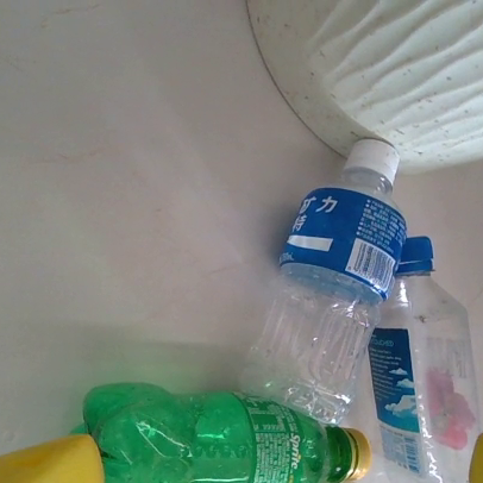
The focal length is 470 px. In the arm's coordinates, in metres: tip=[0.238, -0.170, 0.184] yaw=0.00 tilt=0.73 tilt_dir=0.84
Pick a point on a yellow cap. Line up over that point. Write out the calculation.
Yellow cap: pixel (358, 453)
Where the gripper would land: (137, 385)
Error right in the image ≈ 0.126 m
Error up in the image ≈ -0.050 m
Image right, in the arm's axes = (cos(yaw), sin(yaw)) = (cos(0.00), sin(0.00)) = (1.000, 0.000)
Image up, in the arm's axes = (-sin(yaw), cos(yaw)) = (0.000, 1.000)
Move = error right · image right + error up · image up = 0.126 · (1.000, 0.000) + (-0.050) · (0.000, 1.000) = (0.126, -0.050) m
Target = tip + move = (0.238, -0.170) + (0.126, -0.050) = (0.364, -0.220) m
Length of the move = √(0.126² + (-0.050)²) = 0.136 m
Lined up before moving (within 0.02 m)? 0.136 ≥ 0.02, so no
